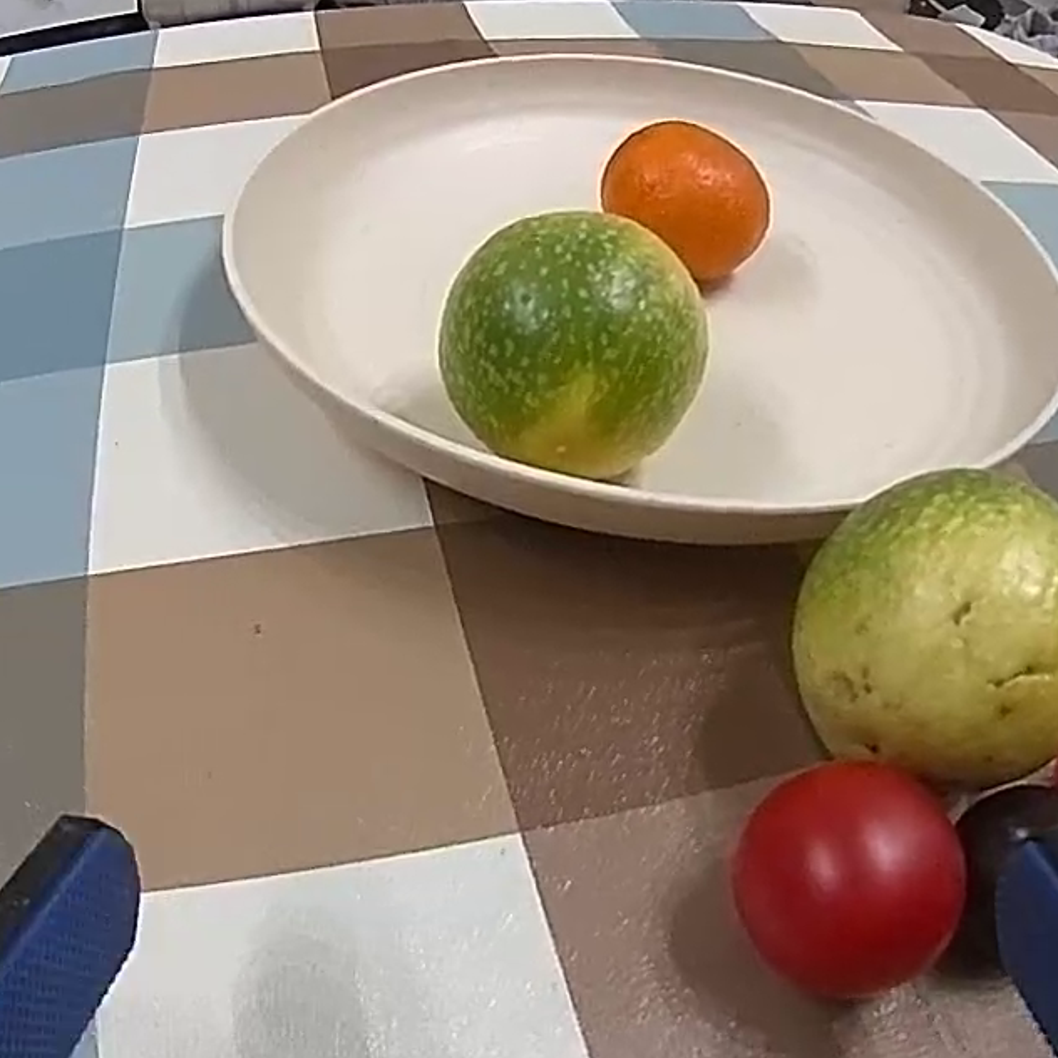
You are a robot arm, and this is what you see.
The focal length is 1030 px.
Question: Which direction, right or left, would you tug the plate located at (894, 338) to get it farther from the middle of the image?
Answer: right

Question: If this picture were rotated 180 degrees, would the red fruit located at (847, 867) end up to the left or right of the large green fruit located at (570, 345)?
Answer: left

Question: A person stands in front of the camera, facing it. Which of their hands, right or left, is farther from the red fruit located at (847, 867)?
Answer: right

